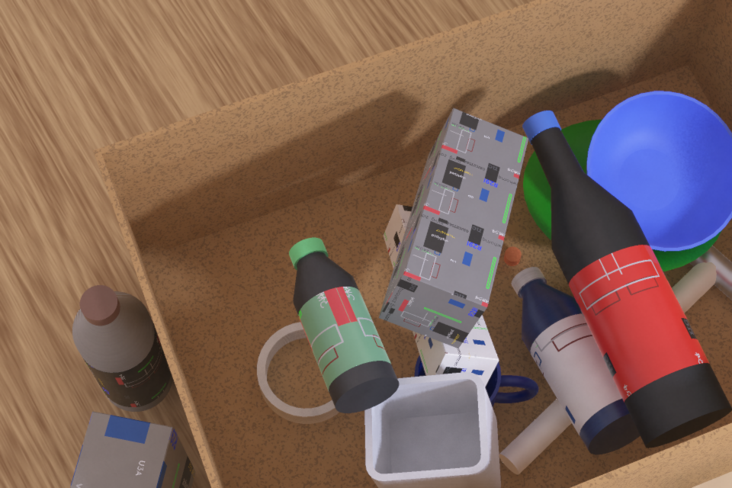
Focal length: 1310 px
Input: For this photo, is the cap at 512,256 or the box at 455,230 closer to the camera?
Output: box
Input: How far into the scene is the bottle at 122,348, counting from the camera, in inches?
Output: 42.2
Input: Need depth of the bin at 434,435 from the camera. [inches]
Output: 43.4
